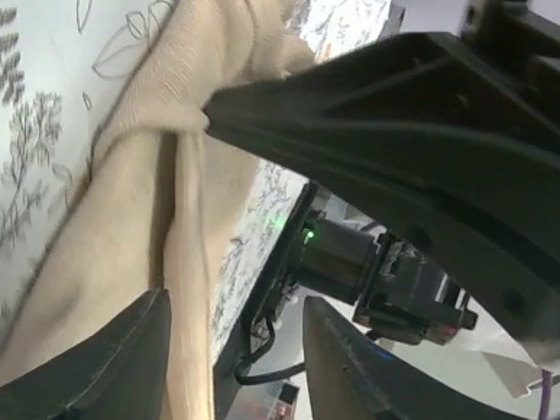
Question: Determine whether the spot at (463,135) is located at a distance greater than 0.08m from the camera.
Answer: Yep

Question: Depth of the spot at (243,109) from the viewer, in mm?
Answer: Around 178mm.

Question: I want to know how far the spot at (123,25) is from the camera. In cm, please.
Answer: It's roughly 14.6cm from the lens.

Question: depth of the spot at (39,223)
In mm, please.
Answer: It's about 139mm away.

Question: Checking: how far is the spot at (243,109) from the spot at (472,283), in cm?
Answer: ~8.5cm

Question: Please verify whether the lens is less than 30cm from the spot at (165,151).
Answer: Yep

